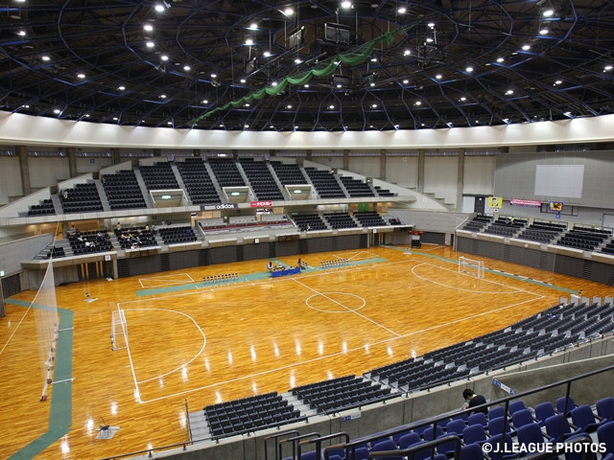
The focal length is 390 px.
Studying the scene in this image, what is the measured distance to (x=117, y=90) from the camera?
26984 mm

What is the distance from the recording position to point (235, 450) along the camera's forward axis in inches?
370

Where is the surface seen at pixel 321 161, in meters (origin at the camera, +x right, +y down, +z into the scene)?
(1.72, -7.93, 45.31)

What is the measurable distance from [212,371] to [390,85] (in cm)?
2600

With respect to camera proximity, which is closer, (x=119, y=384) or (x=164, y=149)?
(x=119, y=384)

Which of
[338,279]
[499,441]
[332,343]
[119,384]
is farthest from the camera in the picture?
[338,279]

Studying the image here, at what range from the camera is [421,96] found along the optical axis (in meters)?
32.4

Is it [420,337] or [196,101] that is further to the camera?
[196,101]

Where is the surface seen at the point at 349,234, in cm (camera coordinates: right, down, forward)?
(417, 42, 3831)

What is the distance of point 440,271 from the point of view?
30.0 m

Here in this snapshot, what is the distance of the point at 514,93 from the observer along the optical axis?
95.3ft

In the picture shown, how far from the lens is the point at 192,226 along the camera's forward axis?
35.5 m

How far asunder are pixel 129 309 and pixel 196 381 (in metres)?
10.1

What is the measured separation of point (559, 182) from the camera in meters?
30.9

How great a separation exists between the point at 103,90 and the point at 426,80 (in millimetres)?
22828

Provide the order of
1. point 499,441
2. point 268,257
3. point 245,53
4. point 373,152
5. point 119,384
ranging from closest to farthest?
point 499,441
point 119,384
point 245,53
point 268,257
point 373,152

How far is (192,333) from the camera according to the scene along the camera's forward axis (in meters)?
19.0

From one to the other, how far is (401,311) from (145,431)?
14152 millimetres

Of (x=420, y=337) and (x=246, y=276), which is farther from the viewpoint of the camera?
(x=246, y=276)

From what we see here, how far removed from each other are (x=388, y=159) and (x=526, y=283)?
21486 mm

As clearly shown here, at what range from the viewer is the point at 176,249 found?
3153 cm

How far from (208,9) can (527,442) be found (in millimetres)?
17161

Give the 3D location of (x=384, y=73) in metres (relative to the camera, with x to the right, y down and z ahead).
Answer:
(5.49, -11.16, 27.88)
